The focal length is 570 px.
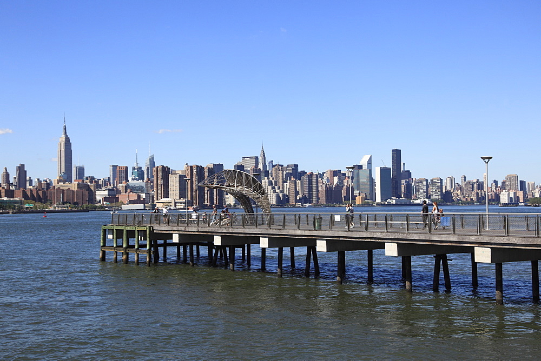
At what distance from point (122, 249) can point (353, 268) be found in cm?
1892

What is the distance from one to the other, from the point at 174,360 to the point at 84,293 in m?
16.1

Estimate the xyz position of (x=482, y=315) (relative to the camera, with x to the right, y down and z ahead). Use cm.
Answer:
(968, 619, 2620)

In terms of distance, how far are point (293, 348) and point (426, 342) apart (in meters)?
5.15

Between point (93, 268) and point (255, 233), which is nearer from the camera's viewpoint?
point (255, 233)

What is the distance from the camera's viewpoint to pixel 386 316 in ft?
86.0

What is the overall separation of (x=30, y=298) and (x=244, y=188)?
2399 cm

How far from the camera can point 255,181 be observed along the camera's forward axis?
177ft

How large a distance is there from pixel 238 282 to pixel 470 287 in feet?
47.0

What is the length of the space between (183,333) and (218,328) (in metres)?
1.54

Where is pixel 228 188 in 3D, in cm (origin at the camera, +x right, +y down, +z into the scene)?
(-381, 75, 5141)

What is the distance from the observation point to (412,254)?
29.7 m

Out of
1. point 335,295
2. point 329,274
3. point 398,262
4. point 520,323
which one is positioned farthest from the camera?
point 398,262

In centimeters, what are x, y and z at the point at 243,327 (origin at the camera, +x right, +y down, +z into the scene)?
(-116, 638, 2481)

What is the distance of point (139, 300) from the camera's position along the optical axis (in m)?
31.4

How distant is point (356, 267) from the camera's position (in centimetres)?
4709

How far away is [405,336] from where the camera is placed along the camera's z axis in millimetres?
22875

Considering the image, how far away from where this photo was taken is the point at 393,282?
36.7 meters

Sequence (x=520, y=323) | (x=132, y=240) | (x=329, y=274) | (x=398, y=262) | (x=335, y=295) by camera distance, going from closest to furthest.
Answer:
(x=520, y=323) → (x=335, y=295) → (x=329, y=274) → (x=398, y=262) → (x=132, y=240)

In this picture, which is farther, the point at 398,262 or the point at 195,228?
the point at 398,262

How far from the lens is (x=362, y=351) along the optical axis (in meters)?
21.2

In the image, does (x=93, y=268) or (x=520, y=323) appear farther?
(x=93, y=268)

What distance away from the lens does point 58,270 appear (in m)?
46.9
